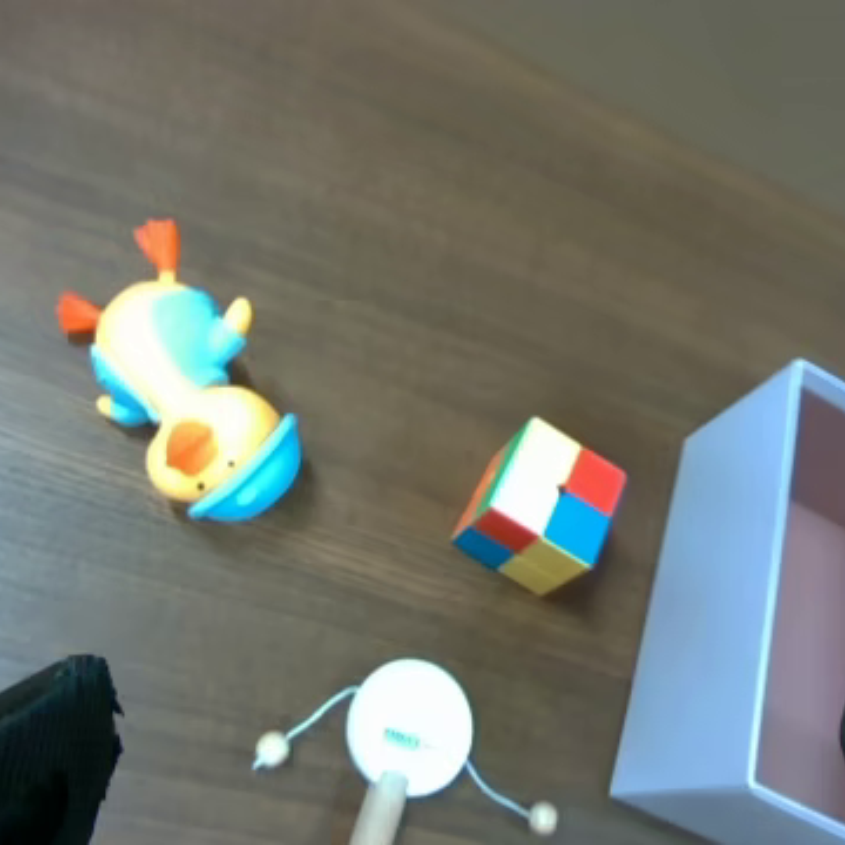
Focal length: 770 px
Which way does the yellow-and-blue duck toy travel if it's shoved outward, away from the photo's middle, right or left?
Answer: Left
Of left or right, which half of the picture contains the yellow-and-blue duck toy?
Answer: Left
